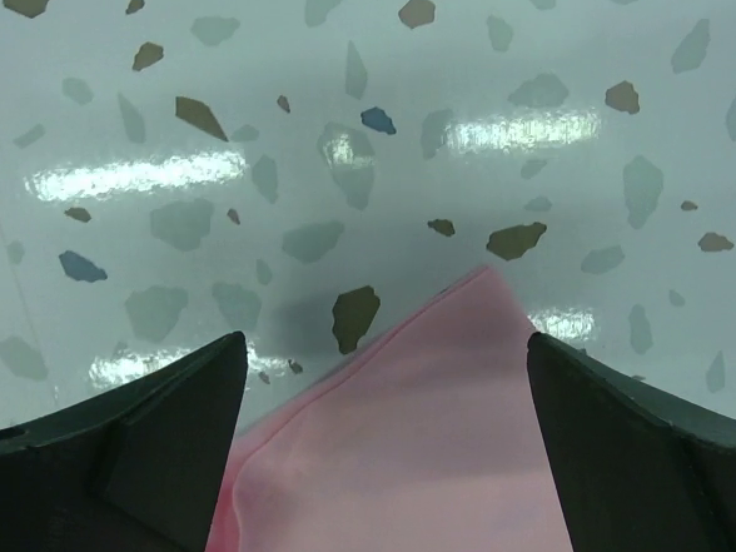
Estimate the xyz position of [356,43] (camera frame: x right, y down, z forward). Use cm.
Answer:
(-0.3, -6.7, 14.3)

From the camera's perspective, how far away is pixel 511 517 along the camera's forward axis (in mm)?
182

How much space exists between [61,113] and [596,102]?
16.1 centimetres

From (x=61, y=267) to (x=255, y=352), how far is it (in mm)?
69

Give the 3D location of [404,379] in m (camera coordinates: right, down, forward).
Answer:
(0.013, 0.036, 0.170)

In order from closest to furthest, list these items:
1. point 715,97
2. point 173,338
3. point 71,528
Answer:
point 71,528
point 715,97
point 173,338

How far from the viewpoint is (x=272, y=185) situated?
155 millimetres

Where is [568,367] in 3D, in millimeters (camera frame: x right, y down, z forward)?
(48, 22, 114)

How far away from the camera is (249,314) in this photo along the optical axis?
0.546 ft

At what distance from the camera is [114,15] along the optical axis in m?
0.145

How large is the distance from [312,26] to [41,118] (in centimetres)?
8.7

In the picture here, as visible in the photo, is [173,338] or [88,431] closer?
[88,431]

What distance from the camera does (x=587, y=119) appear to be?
145 millimetres

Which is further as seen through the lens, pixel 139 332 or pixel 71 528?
pixel 139 332

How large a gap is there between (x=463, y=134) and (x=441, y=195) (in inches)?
0.76

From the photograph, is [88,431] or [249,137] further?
[249,137]

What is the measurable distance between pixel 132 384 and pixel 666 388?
0.167 metres

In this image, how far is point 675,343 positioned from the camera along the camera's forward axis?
6.36 inches

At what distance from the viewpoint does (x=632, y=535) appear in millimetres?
83

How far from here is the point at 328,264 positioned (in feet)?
0.527

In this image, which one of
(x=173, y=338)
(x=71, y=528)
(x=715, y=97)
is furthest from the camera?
(x=173, y=338)

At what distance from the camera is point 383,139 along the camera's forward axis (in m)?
0.150

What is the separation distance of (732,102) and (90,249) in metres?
0.205
